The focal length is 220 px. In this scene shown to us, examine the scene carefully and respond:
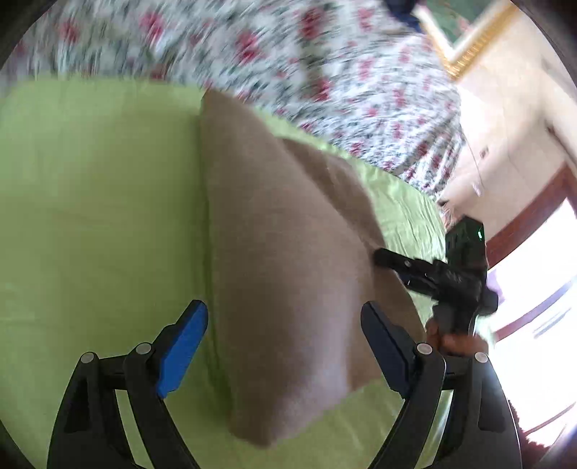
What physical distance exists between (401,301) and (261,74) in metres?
0.352

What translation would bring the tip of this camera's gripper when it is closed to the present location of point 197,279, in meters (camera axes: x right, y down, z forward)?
(-0.068, -0.005, 0.033)

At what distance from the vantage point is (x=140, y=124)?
18.7 centimetres

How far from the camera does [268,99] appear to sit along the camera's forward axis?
30.6 centimetres

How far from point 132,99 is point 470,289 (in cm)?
44.0

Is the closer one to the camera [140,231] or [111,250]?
[111,250]

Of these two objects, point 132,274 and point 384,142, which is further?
point 384,142

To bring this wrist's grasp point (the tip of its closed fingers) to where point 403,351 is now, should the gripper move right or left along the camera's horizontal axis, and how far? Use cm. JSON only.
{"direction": "right", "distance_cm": 4.5}

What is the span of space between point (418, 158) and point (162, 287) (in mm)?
689

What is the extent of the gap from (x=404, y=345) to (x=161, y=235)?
0.593 feet

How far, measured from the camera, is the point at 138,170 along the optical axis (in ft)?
0.562

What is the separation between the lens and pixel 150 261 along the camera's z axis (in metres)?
0.147

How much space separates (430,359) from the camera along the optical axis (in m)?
0.060

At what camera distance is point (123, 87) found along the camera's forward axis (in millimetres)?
187

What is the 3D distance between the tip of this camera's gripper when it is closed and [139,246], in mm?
118

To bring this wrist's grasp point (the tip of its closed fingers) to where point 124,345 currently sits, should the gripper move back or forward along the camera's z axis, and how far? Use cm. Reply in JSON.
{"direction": "back", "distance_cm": 2.6}

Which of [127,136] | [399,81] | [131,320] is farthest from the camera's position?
[399,81]

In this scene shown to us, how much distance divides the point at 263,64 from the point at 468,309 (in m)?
0.402

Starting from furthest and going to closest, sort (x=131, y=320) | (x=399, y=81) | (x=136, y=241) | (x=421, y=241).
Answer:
(x=421, y=241) → (x=399, y=81) → (x=136, y=241) → (x=131, y=320)

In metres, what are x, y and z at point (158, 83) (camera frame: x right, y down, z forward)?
(-0.182, -0.229, 0.221)

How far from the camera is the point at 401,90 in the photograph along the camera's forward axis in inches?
13.74

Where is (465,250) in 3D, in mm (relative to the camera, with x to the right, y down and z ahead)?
(225, 11, 211)

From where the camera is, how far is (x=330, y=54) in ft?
0.786

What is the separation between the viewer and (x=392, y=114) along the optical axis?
393 millimetres

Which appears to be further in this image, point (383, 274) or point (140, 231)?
point (383, 274)

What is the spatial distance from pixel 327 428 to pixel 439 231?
647 millimetres

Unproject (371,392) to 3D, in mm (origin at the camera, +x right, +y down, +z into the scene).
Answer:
(99, 172, 198)
